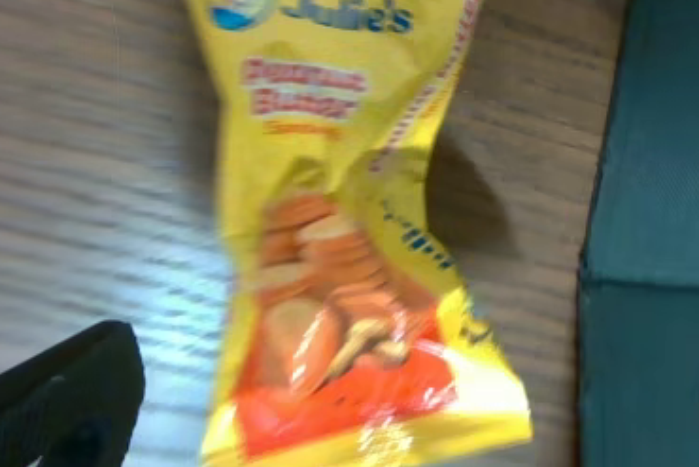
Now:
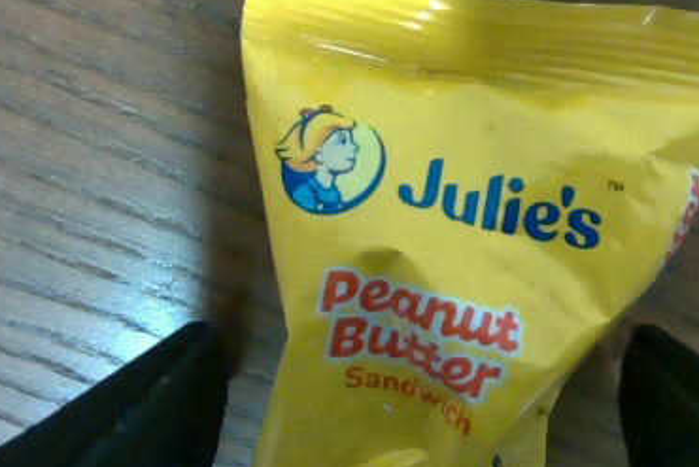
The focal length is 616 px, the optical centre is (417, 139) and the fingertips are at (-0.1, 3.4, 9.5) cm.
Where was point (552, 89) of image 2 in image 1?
out of view
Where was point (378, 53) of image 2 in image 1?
out of view
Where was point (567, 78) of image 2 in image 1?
out of view
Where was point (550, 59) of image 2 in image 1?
out of view
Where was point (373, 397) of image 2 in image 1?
[283, 138]
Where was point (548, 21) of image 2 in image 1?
out of view
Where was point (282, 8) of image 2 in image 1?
out of view
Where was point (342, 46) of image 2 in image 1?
out of view
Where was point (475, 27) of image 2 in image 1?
out of view
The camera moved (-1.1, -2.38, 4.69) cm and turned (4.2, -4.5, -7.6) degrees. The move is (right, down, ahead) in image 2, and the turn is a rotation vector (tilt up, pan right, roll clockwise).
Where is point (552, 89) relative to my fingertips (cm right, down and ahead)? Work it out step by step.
Same point in image 1: out of view, so can't triangulate
Depth by eye ≈ 7.7 cm
Right of the camera = (x - centre x) * depth / focal length = (552 - 417) * 7.7 / 616 = 1.7 cm
Down from the camera = (y - centre y) * depth / focal length = (89 - 139) * 7.7 / 616 = -0.6 cm
From the fingertips = (right, down, depth) - fingertips = (1.7, -0.6, 7.7) - (-0.1, 3.4, 9.5) = (1.8, -4.0, -1.8) cm
Between the fingers? no
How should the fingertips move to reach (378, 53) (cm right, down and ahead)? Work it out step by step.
Same point in image 1: out of view, so can't triangulate
Depth by eye ≈ 7.9 cm
Right of the camera = (x - centre x) * depth / focal length = (378 - 417) * 7.9 / 616 = -0.5 cm
Down from the camera = (y - centre y) * depth / focal length = (53 - 139) * 7.9 / 616 = -1.1 cm
From the fingertips = (right, down, depth) - fingertips = (-0.5, -1.1, 7.9) - (-0.1, 3.4, 9.5) = (-0.4, -4.5, -1.6) cm
Between the fingers? no
